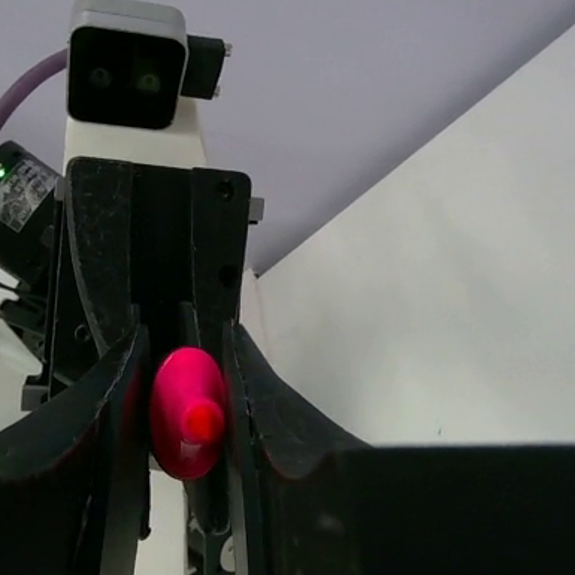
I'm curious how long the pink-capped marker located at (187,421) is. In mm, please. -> around 26 millimetres
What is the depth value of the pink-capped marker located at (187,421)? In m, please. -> around 0.109 metres
